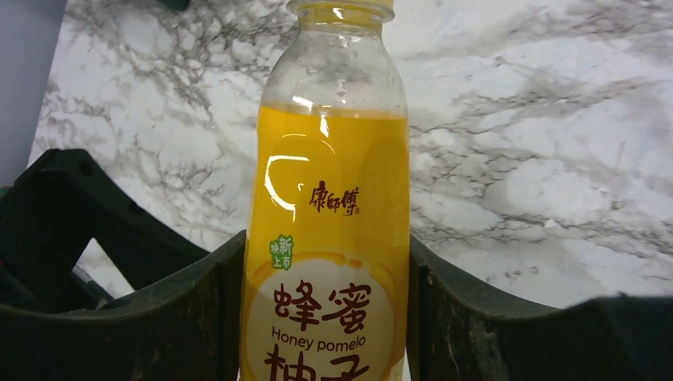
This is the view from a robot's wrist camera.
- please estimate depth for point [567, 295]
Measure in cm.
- Approximately 25.1 centimeters
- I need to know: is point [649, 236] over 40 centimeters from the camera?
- No
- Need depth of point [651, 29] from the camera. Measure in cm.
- Approximately 23.4 centimeters
